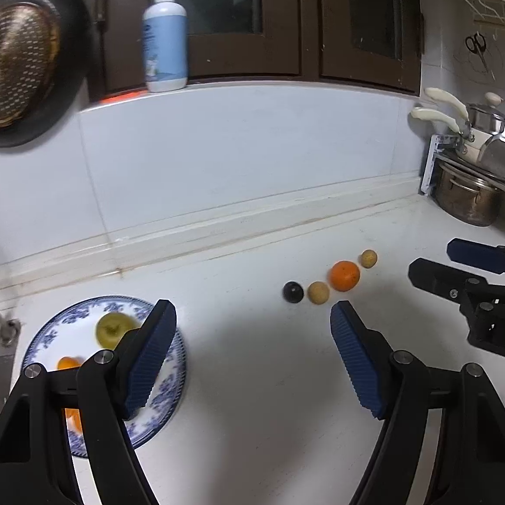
A sideways reach starts at the small orange fruit at [344, 276] and ends at the white-and-blue bottle at [165, 18]. Which image direction is that, right or left?
=> left
Looking from the bottom of the picture upward, is the small orange fruit at [344, 276] seen later than the white-and-blue bottle at [165, 18]?
=> no
